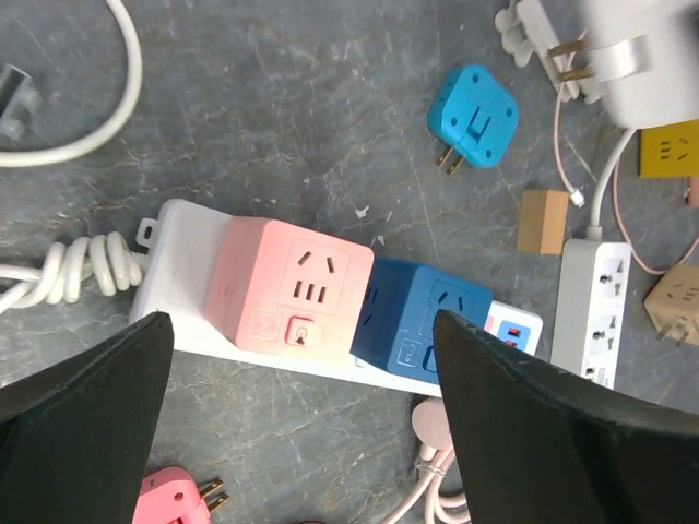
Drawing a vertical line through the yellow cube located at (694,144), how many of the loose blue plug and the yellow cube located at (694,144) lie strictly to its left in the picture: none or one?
one
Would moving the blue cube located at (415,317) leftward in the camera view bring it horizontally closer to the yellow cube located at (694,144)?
no
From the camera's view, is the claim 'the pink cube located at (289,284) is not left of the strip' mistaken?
no
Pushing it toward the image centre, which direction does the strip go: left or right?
right
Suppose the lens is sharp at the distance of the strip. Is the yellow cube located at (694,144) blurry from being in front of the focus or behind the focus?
behind the focus
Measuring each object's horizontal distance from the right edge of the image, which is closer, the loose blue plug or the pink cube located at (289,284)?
the loose blue plug
